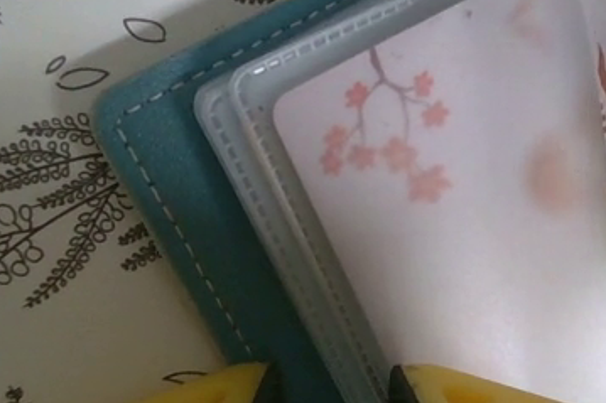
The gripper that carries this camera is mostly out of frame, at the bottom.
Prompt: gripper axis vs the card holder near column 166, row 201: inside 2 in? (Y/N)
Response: Y

